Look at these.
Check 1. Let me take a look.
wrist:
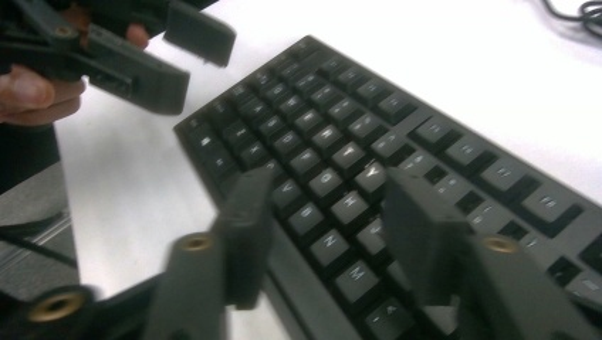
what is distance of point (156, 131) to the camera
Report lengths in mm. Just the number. 249
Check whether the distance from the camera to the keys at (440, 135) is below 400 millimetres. Yes.
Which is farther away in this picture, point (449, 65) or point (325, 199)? point (449, 65)
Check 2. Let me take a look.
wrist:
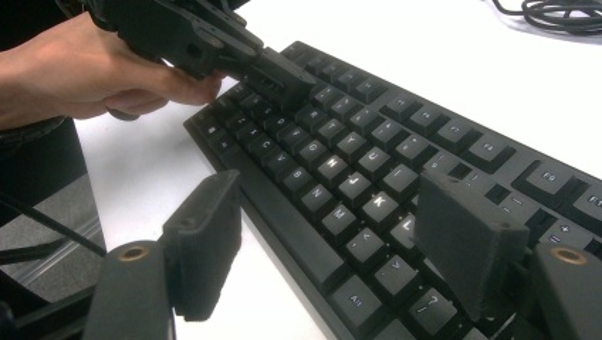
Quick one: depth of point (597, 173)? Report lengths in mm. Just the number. 150
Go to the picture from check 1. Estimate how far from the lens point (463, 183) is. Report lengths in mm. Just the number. 135
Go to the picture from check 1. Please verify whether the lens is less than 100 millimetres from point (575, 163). No.
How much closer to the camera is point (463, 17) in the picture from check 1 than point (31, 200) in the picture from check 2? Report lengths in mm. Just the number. 896
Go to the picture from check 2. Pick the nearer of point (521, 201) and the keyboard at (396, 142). point (521, 201)
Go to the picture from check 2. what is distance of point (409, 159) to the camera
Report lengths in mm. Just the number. 161
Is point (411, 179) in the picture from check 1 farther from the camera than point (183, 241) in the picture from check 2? Yes.
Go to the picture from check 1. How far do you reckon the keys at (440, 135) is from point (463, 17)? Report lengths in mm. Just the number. 139
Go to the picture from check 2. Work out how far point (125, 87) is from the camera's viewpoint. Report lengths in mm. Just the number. 195
